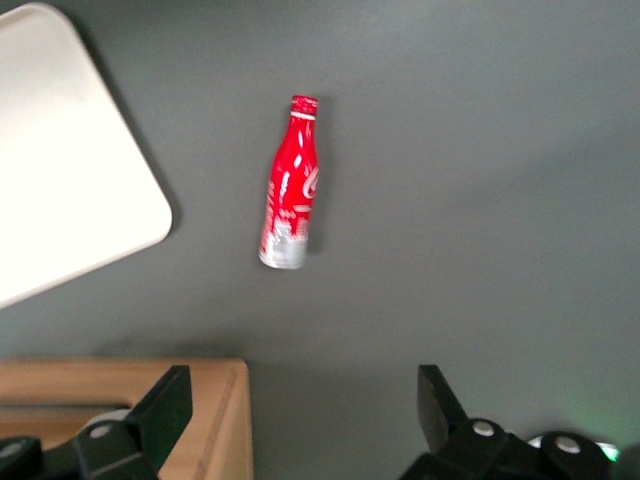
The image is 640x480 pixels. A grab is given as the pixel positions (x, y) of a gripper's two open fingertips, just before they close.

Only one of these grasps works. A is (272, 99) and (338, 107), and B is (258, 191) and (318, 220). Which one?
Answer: B

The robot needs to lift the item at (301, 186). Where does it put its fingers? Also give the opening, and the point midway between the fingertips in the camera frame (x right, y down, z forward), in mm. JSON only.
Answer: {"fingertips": [[261, 178], [324, 188]], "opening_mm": 73, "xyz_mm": [-36, -66, 443]}

